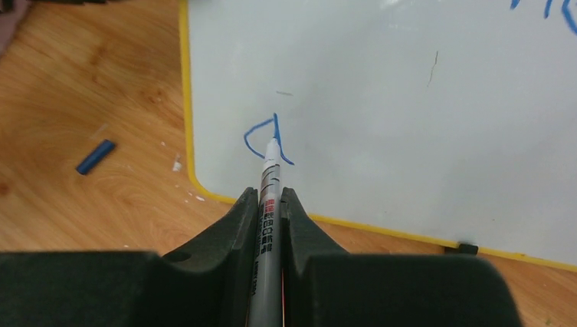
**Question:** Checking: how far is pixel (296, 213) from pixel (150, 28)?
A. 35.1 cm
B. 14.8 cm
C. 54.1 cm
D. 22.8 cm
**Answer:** A.

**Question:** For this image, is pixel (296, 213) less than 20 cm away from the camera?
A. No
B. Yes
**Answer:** B.

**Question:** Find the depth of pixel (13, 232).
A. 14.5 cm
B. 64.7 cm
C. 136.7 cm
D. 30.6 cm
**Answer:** D.

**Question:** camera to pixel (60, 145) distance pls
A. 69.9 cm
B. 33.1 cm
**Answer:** B.

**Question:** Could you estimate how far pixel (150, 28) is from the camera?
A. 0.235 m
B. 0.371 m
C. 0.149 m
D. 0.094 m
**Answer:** B.

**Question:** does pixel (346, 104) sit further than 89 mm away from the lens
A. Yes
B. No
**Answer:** A.

